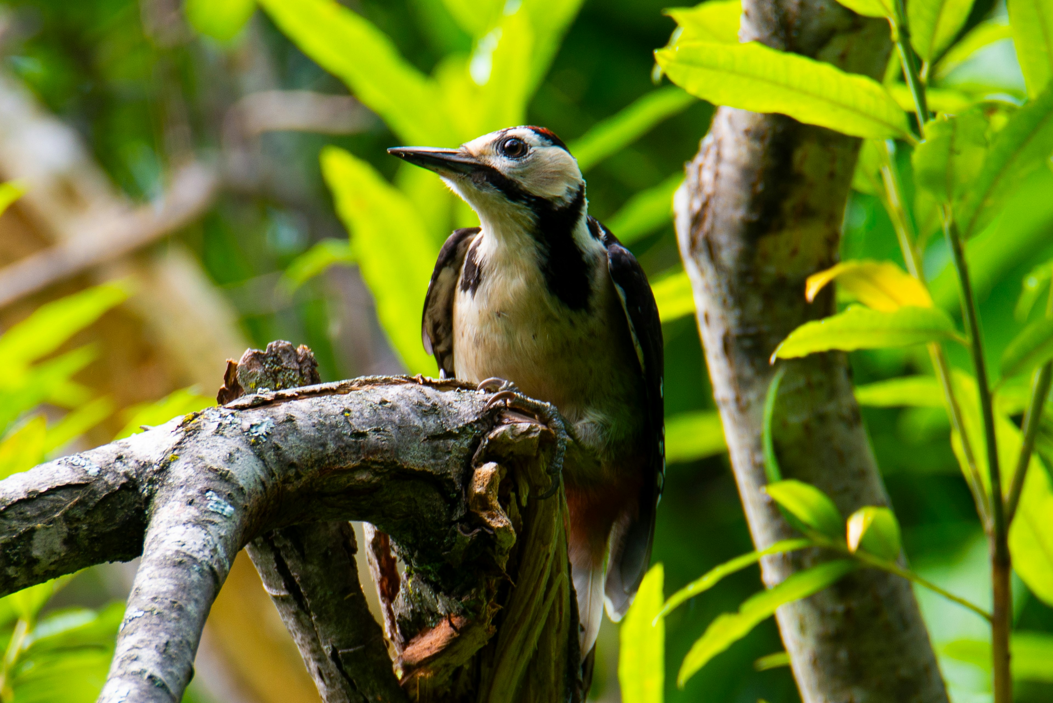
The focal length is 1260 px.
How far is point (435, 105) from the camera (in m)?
0.49
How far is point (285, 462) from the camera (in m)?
0.28
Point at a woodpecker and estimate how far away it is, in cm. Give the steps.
Pixel: (556, 341)
Edges: (484, 135), (636, 589)
Size in the image = √((636 - 484)² + (589 - 135)²) = 479 px
True size ≈ 16.3 cm
Depth = focal length · true size / size in the image = 1260 · 16.3 / 479 = 42.9 cm
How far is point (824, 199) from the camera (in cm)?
39.2
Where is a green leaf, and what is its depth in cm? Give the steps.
Pixel: (786, 86)
Edges: (655, 53), (906, 118)
Size in the image = √((906 - 655)² + (118 - 53)²) = 259 px
True size ≈ 6.8 cm
Depth = focal length · true size / size in the image = 1260 · 6.8 / 259 = 33.1 cm
